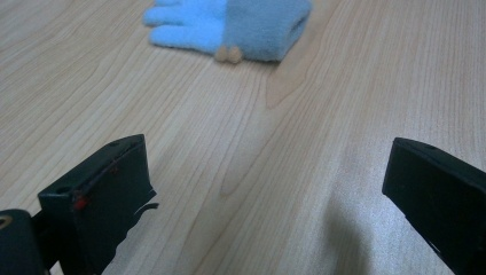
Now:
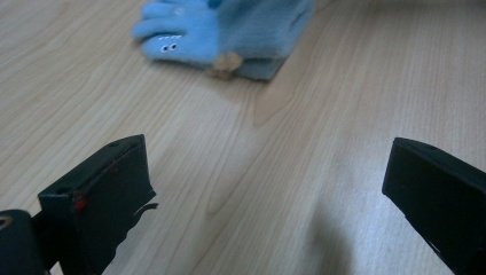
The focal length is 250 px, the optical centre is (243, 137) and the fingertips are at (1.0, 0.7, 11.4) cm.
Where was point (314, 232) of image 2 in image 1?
[328, 227]
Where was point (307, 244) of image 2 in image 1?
[321, 240]
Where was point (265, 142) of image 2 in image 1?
[278, 123]
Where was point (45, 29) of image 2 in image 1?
[53, 21]
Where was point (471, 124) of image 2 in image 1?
out of view
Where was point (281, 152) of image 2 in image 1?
[295, 133]
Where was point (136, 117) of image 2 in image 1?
[147, 102]
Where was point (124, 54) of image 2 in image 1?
[133, 42]
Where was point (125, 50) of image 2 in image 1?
[134, 38]
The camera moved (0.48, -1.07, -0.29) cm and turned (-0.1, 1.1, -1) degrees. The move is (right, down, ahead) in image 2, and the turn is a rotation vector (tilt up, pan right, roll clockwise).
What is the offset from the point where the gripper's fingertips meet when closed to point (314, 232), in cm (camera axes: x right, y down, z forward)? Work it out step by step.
Match in image 1: (328, 227)
Lens distortion: small
Without the rotation = (328, 227) rotated by (0.1, -1.1, 1) degrees = (321, 227)
Disparity in x = 321 - 314 = 7 px, too small to triangulate
Depth ≈ 11.9 cm
Right of the camera = (x - centre x) × depth / focal length = (314 - 243) × 11.9 / 250 = 3.4 cm
Down from the camera = (y - centre y) × depth / focal length = (232 - 137) × 11.9 / 250 = 4.5 cm
Offset = (right, down, depth) - fingertips = (3.4, 4.5, 11.9) - (1.0, 0.7, 11.4) = (2.4, 3.8, 0.5) cm
Would closing now pinch that exact spot? no
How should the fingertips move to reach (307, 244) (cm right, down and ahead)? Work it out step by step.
Match in image 1: (321, 240)
Lens distortion: small
Without the rotation = (321, 240) rotated by (0.1, -1.1, 1) degrees = (314, 240)
Disparity in x = 314 - 307 = 7 px, too small to triangulate
Depth ≈ 11.6 cm
Right of the camera = (x - centre x) × depth / focal length = (307 - 243) × 11.6 / 250 = 3.0 cm
Down from the camera = (y - centre y) × depth / focal length = (244 - 137) × 11.6 / 250 = 5.0 cm
Offset = (right, down, depth) - fingertips = (3.0, 5.0, 11.6) - (1.0, 0.7, 11.4) = (2.0, 4.3, 0.2) cm
Would closing now pinch that exact spot? no
